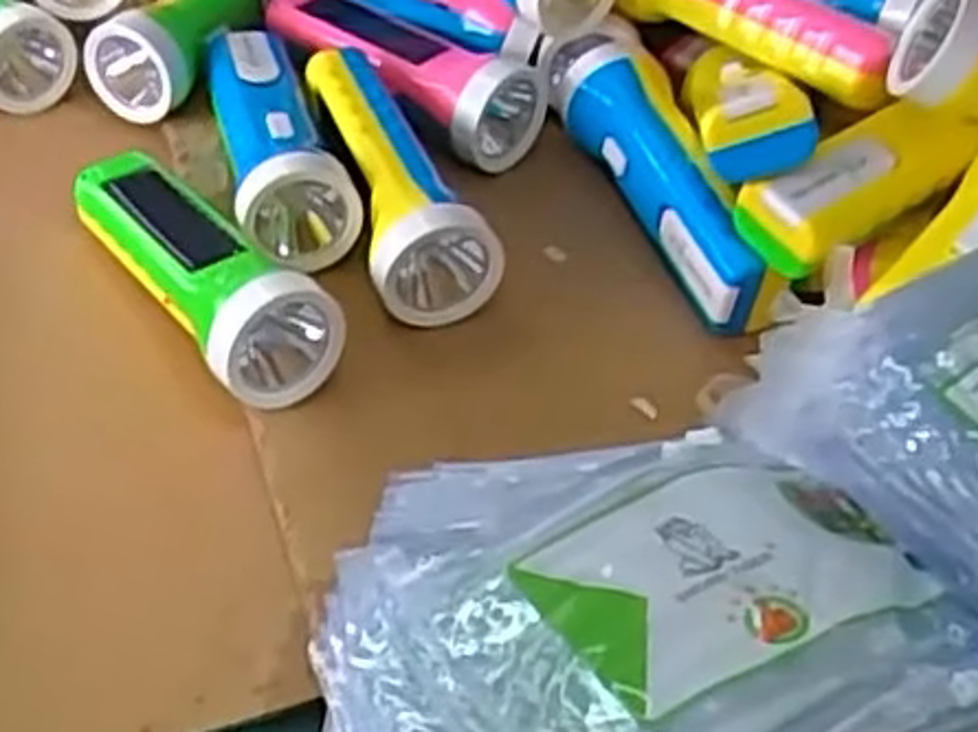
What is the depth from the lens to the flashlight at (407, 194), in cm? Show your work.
Opposite edges: (329, 49), (466, 320)
Physical size across the line of sight ≈ 14.0 cm
Size in pixels = √((466 - 329)² + (320 - 49)²) = 304 px
Focal length ≈ 1320 px
Distance from the camera = focal length · physical size / size in pixels = 1320 · 14.0 / 304 = 60.8 cm
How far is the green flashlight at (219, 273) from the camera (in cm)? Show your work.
Opposite edges: (96, 162), (322, 387)
Physical size across the line of sight ≈ 13.7 cm
Size in pixels = √((322 - 96)² + (387 - 162)²) = 319 px
Distance from the camera = focal length · physical size / size in pixels = 1320 · 13.7 / 319 = 56.7 cm
